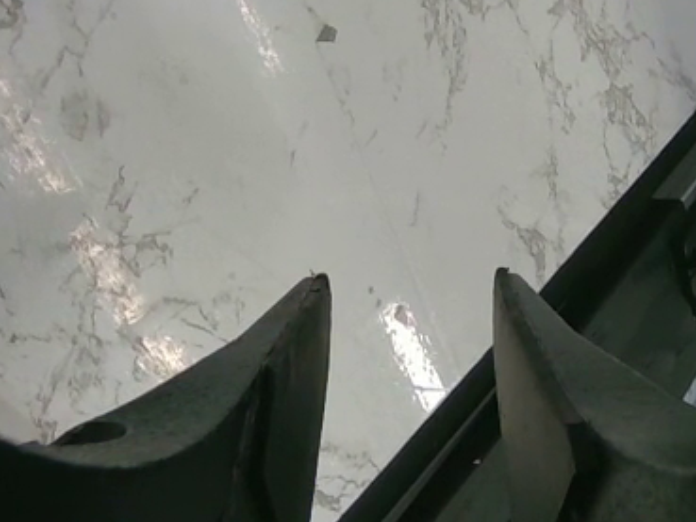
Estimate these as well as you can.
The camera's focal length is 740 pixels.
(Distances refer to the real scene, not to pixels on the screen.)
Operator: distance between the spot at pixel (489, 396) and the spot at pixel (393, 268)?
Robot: 3.7in
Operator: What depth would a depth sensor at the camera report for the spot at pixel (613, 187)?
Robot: 14.8in
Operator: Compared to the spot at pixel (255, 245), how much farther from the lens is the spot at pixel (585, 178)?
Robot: 4.7in
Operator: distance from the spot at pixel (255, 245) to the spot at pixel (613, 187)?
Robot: 8.7in
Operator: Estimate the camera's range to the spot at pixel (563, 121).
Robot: 13.3in
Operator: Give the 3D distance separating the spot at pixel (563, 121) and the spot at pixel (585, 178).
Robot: 1.4in
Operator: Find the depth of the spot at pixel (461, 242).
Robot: 11.9in
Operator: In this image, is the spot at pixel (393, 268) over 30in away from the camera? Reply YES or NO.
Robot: NO
